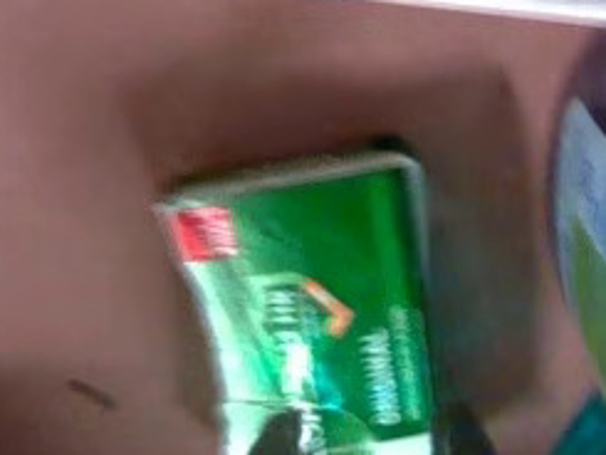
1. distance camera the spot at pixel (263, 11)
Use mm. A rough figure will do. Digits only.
182
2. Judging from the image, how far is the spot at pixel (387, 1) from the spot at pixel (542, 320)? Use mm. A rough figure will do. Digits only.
89
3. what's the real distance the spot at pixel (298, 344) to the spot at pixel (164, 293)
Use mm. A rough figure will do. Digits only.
50
